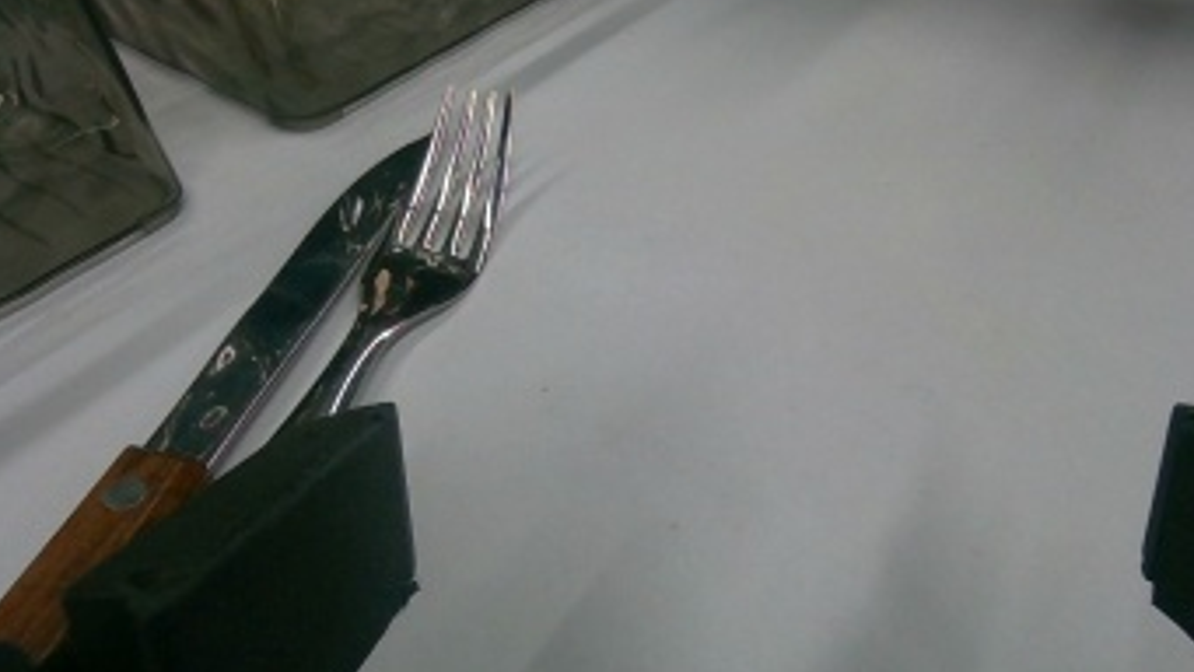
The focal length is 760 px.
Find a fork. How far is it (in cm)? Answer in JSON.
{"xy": [421, 274], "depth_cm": 16.9}
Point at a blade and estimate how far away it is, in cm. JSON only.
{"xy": [250, 358], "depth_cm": 14.8}
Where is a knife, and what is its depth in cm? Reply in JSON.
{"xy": [159, 474], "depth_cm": 12.4}
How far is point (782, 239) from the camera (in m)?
0.195
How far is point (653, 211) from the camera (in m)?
0.196
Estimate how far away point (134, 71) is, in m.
0.205
